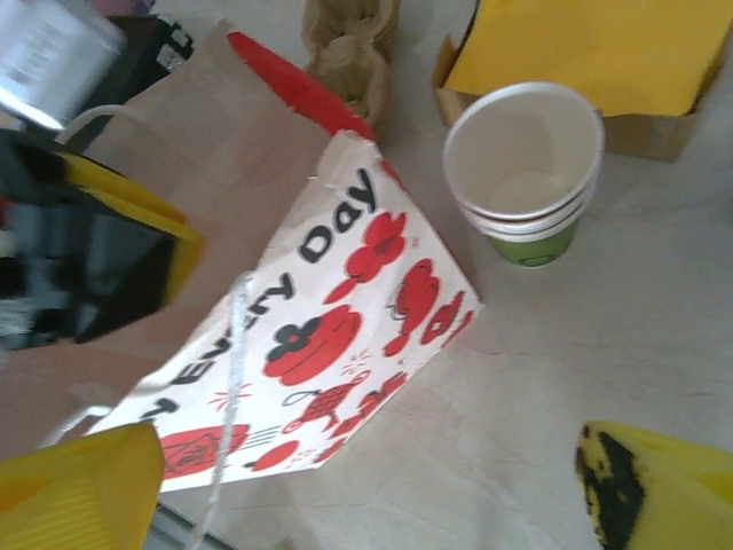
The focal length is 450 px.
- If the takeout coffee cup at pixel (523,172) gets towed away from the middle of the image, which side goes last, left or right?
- left
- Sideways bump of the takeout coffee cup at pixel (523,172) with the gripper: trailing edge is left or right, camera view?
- left
